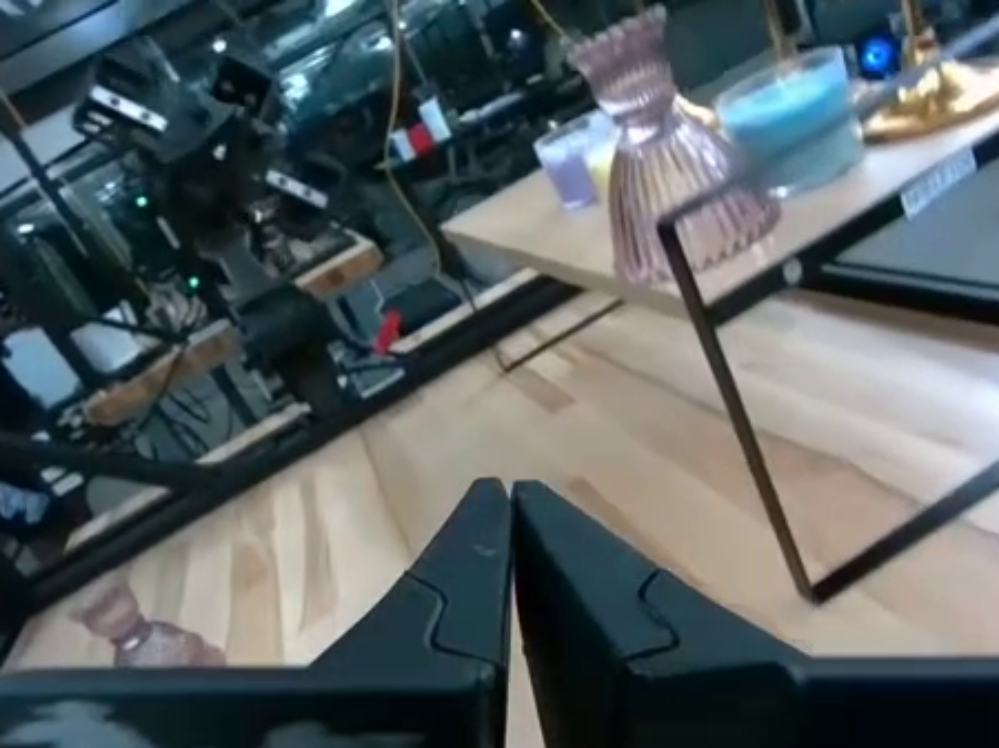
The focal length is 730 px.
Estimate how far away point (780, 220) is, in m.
0.281
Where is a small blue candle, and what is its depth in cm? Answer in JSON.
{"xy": [780, 103], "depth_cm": 28.3}
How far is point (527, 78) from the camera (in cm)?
320.1
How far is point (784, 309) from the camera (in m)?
0.531
